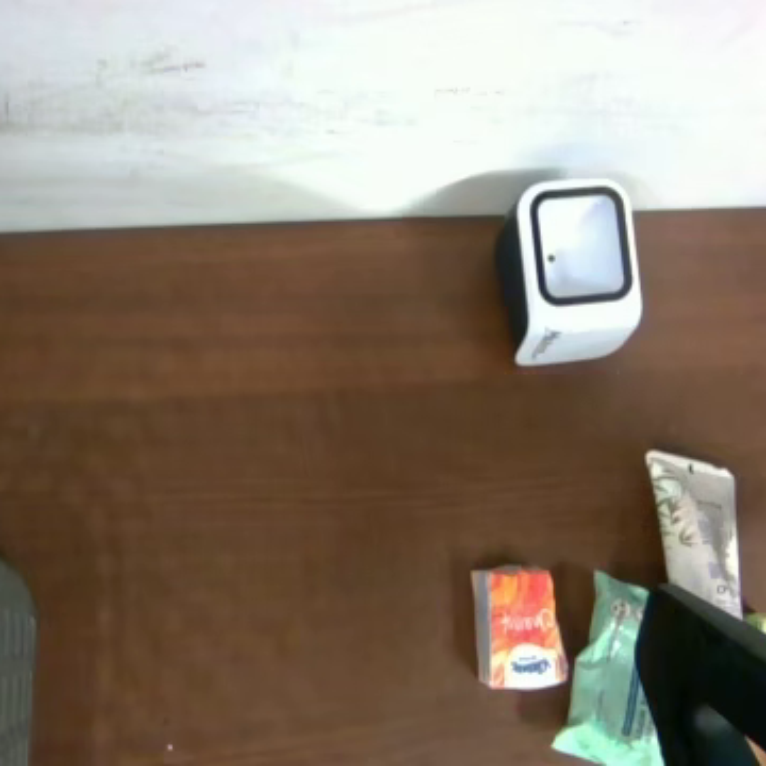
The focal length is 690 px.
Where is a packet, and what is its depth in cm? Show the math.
Location: (520, 650)
Edges: (516, 566), (524, 689)
Size in the image = √((524 − 516)² + (689 − 566)²) = 123 px
Real size ≈ 7.9 cm
Distance = focal length × real size / size in the image = 690 × 7.9 / 123 = 44.3 cm
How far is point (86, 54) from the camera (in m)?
0.414
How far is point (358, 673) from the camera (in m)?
0.475
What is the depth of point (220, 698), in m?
0.465
